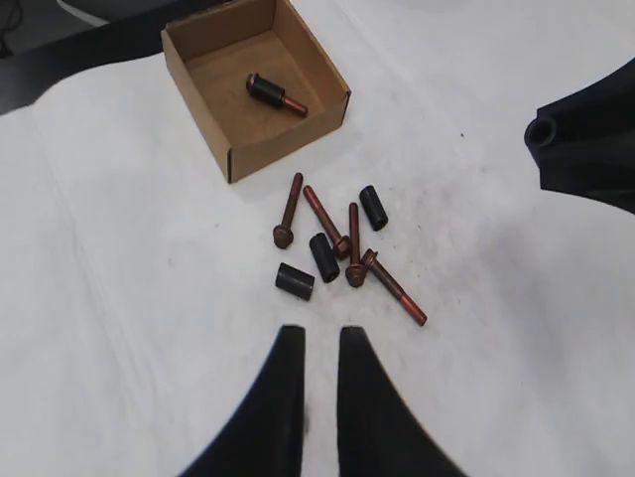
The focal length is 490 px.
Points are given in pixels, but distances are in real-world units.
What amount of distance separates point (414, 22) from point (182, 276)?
1.276 feet

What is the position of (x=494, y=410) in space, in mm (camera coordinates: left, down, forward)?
(-125, 137, 351)

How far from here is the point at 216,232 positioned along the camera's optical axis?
1.287 feet

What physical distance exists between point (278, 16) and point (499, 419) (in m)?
0.397

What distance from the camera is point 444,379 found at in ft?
1.173

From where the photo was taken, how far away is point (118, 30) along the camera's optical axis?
490 millimetres

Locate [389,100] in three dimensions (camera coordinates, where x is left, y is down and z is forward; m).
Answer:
(-0.072, -0.117, 0.494)

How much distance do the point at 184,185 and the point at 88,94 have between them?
0.130m

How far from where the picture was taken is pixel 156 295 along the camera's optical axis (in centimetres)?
35.7

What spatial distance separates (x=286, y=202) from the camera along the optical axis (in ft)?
1.349

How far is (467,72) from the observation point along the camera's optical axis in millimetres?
535

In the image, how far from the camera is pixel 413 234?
421mm

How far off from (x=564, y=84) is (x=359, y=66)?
229 millimetres

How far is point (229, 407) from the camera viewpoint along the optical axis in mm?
322

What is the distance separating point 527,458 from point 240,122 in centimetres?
33.8

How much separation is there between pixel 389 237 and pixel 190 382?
19.2cm

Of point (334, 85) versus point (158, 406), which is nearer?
point (158, 406)

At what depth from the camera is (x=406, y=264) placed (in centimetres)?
40.2

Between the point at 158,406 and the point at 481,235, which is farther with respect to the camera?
the point at 481,235

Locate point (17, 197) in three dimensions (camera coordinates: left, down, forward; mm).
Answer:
(233, -16, 384)
